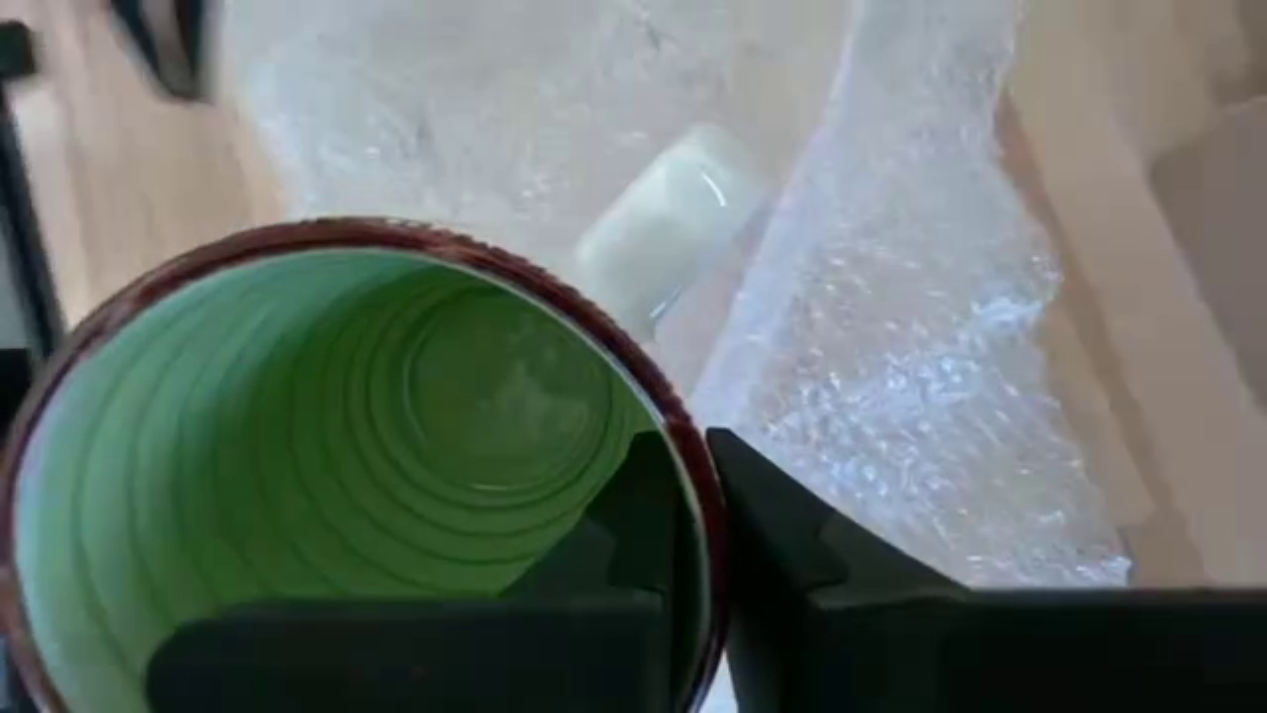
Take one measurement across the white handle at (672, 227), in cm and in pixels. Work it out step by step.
Actual size ≈ 4.5 cm
Opposite edges: (628, 188), (710, 261)
Apparent size = √((710 - 628)² + (261 - 188)²) = 110 px
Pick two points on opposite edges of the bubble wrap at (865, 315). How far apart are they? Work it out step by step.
Actual size ≈ 13.4 cm
Opposite edges: (716, 345), (1060, 278)
Apparent size = √((1060 - 716)² + (345 - 278)²) = 350 px
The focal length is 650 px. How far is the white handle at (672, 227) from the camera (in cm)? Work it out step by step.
Distance from the camera = focal length · actual size / apparent size = 650 · 4.5 / 110 = 26.6 cm
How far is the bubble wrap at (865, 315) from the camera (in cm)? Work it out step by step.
Distance from the camera = focal length · actual size / apparent size = 650 · 13.4 / 350 = 24.9 cm
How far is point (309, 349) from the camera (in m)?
0.114
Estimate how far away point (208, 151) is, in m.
0.280
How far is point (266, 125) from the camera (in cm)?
27.9
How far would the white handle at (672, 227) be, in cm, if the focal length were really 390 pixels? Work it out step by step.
Distance from the camera = focal length · actual size / apparent size = 390 · 4.5 / 110 = 16.0 cm
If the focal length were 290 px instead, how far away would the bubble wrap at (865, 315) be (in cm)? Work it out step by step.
Distance from the camera = focal length · actual size / apparent size = 290 · 13.4 / 350 = 11.1 cm
